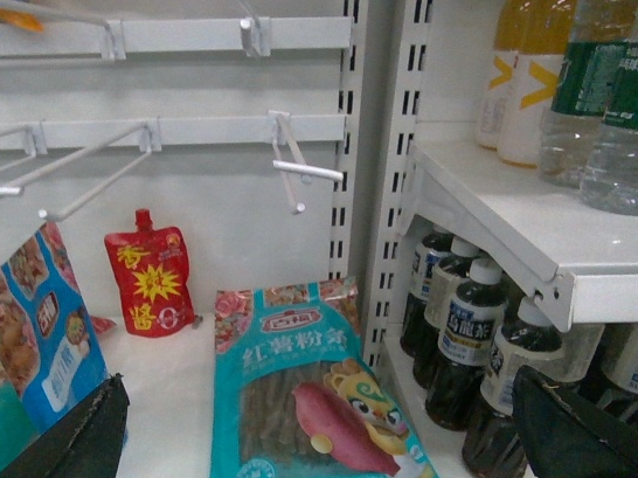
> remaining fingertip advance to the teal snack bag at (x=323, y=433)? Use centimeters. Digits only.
22.8
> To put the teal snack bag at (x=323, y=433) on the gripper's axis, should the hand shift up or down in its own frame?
down
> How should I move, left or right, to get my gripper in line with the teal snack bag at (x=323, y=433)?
right
